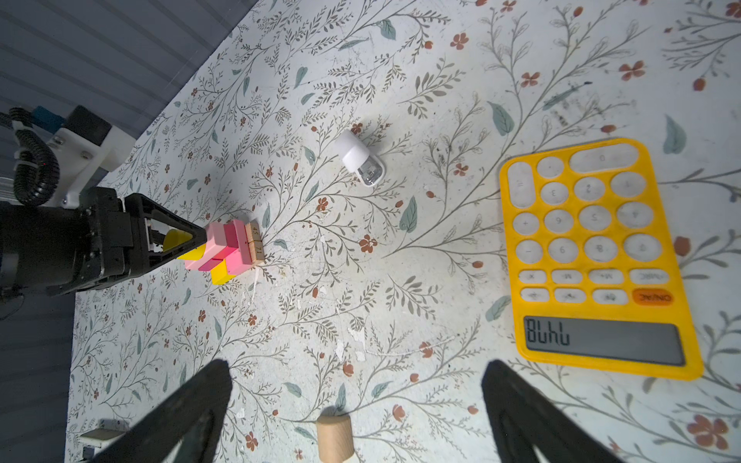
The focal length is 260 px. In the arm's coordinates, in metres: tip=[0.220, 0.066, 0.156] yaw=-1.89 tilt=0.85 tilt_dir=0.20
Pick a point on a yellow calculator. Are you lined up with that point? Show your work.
Yellow calculator: at (593, 256)
Spot straight below the gripper: (440, 327)
Gap right in the image ≈ 0.105 m
Gap up in the image ≈ 0.048 m
Image right, in the arm's axes = (cos(yaw), sin(yaw)) = (cos(-1.89), sin(-1.89)) = (-0.314, -0.949)
Image up, in the arm's axes = (-sin(yaw), cos(yaw)) = (0.949, -0.314)
Move = gap right · image right + gap up · image up = 0.105 · (-0.314, -0.949) + 0.048 · (0.949, -0.314) = (0.013, -0.115) m
Goal = tip + move = (0.220, 0.066) + (0.013, -0.115) = (0.233, -0.049) m
Length of the move = √(0.013² + (-0.115)²) = 0.116 m
Lined up (within 0.02 m)? 0.116 ≥ 0.02, so no
